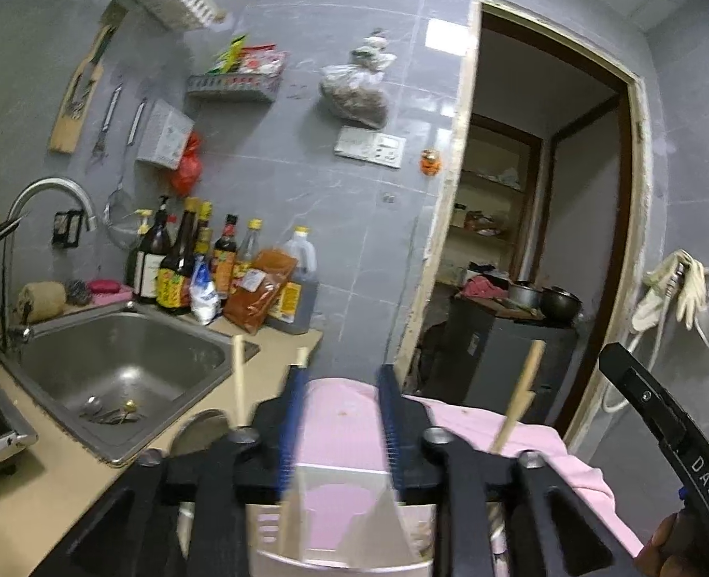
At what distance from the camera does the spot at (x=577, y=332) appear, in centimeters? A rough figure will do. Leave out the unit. 119
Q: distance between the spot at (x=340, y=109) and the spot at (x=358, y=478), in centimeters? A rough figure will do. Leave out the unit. 78
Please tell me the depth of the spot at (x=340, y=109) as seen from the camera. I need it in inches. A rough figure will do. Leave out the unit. 28
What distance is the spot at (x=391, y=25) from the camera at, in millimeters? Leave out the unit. 724
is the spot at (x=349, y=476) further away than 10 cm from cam yes
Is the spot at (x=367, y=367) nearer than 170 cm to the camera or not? yes
